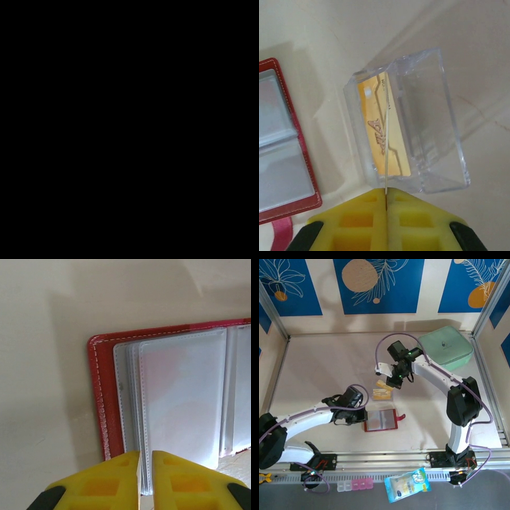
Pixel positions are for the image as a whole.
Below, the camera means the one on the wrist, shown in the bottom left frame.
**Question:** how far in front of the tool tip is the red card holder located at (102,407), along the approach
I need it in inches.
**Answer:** 1.0 in

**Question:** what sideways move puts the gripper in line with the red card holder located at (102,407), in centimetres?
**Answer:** left: 2.2 cm

